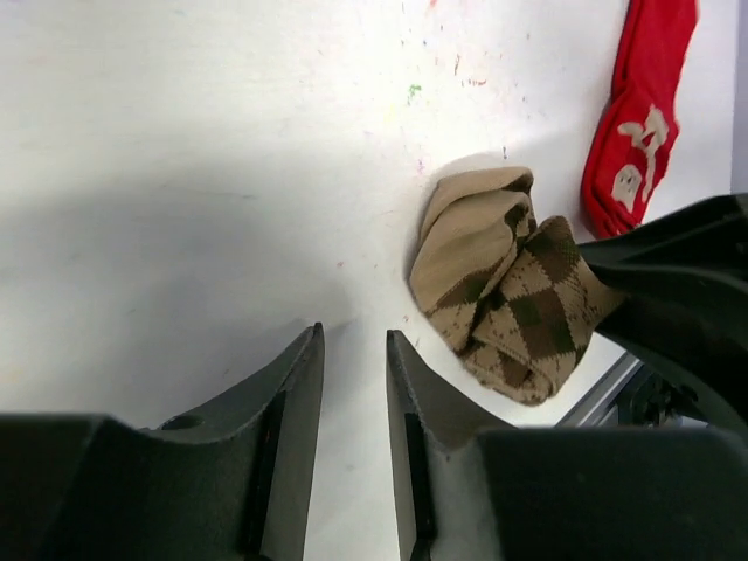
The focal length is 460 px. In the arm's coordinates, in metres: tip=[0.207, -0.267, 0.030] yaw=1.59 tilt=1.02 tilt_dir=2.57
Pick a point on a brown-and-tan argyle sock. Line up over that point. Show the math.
Brown-and-tan argyle sock: pixel (505, 285)
Going straight down, the gripper lands at: (315, 327)
Gap right in the picture ≈ 0.089 m
Gap up in the picture ≈ 0.012 m
Picture right, in the arm's axes = (cos(yaw), sin(yaw)) = (cos(1.59), sin(1.59)) = (-0.019, 1.000)
Picture up, in the arm's axes = (-sin(yaw), cos(yaw)) = (-1.000, -0.019)
Move = gap right × picture right + gap up × picture up = 0.089 × (-0.019, 1.000) + 0.012 × (-1.000, -0.019) = (-0.014, 0.089) m
Goal = tip + move = (0.207, -0.267) + (-0.014, 0.089) = (0.193, -0.178) m
Distance to move = √((-0.014)² + 0.089²) = 0.090 m
Lined up before moving (within 0.02 m)? 0.090 ≥ 0.02, so no
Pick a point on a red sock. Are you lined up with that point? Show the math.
Red sock: pixel (637, 129)
Going straight down, the gripper lands at: (315, 327)
Gap right in the picture ≈ 0.240 m
Gap up in the picture ≈ 0.107 m
Picture right, in the arm's axes = (cos(yaw), sin(yaw)) = (cos(1.59), sin(1.59)) = (-0.019, 1.000)
Picture up, in the arm's axes = (-sin(yaw), cos(yaw)) = (-1.000, -0.019)
Move = gap right × picture right + gap up × picture up = 0.240 × (-0.019, 1.000) + 0.107 × (-1.000, -0.019) = (-0.112, 0.238) m
Goal = tip + move = (0.207, -0.267) + (-0.112, 0.238) = (0.095, -0.029) m
Distance to move = √((-0.112)² + 0.238²) = 0.263 m
Lined up (within 0.02 m)? 0.263 ≥ 0.02, so no
